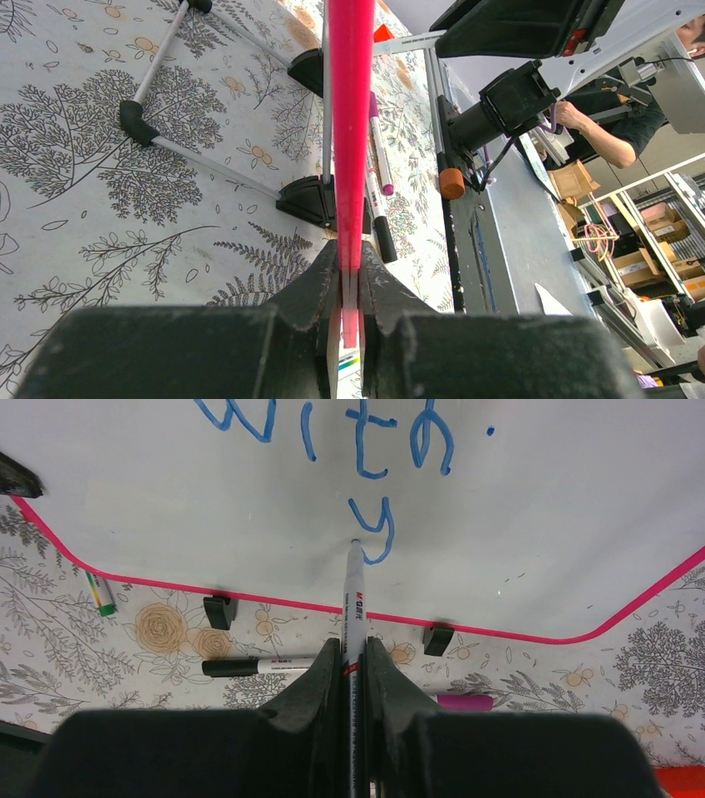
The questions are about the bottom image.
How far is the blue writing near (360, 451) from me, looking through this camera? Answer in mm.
141 mm

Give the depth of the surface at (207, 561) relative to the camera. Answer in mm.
215 mm

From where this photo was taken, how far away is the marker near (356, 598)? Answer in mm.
153 mm

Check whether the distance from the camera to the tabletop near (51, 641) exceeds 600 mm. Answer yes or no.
No

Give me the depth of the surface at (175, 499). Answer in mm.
178 mm

